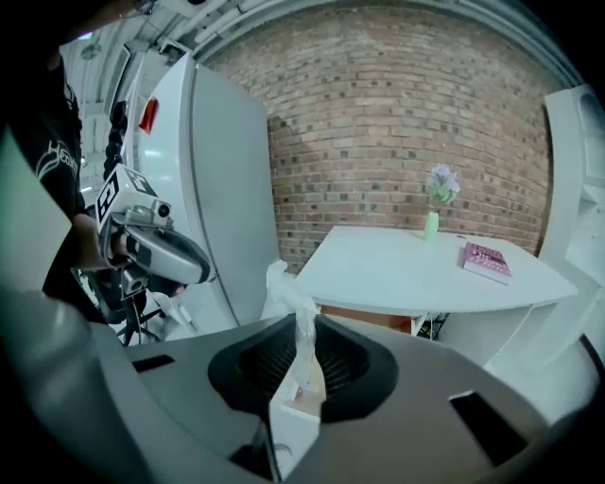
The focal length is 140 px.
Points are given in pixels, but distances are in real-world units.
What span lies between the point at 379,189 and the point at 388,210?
0.437 ft

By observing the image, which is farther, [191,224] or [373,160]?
[373,160]

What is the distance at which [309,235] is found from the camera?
3.245ft

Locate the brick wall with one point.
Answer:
(397, 113)

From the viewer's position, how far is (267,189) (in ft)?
2.749

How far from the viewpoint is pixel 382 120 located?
0.595 meters

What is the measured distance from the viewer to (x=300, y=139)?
2.558 feet

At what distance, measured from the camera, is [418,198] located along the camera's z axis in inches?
26.78

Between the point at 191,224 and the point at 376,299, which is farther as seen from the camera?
the point at 191,224

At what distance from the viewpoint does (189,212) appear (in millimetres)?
386

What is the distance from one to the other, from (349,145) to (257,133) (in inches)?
20.64

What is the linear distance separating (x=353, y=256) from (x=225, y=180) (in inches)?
23.01

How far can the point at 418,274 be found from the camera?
0.337m

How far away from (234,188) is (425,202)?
102.6cm

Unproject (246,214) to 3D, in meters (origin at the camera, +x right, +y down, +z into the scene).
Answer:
(-0.289, -0.136, 0.667)

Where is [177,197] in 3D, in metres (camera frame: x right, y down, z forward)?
(-0.426, -0.149, 0.371)

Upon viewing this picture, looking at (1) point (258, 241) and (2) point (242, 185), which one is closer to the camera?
(2) point (242, 185)

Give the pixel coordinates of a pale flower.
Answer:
(441, 180)

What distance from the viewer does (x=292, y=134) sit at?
78.2cm
